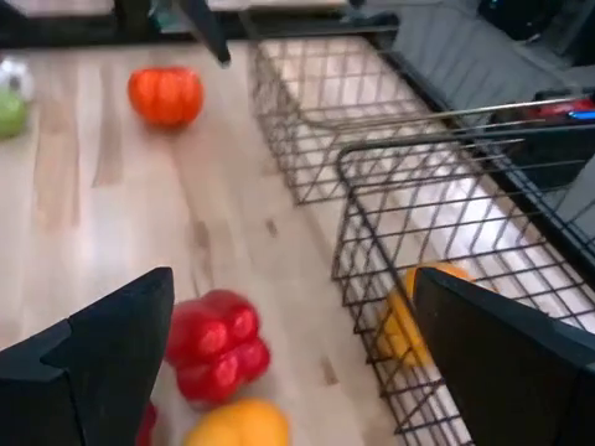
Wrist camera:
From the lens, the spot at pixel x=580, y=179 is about 1905 mm away.
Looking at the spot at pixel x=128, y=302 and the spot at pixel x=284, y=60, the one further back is the spot at pixel x=284, y=60.
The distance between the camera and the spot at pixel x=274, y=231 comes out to 385 mm.
